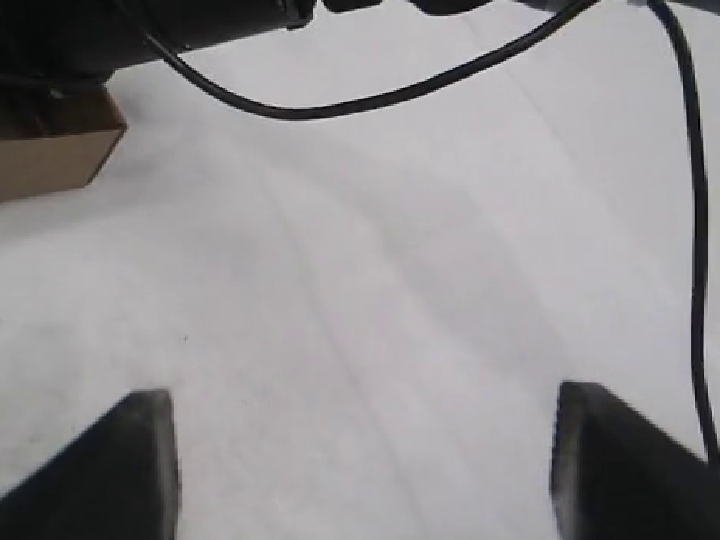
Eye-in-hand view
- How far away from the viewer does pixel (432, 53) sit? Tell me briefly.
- Estimated at 0.671 m.
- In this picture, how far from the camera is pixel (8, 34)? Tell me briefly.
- 0.283 m or so.
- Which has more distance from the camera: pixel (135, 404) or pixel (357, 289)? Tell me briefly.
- Pixel (357, 289) lies farther out.
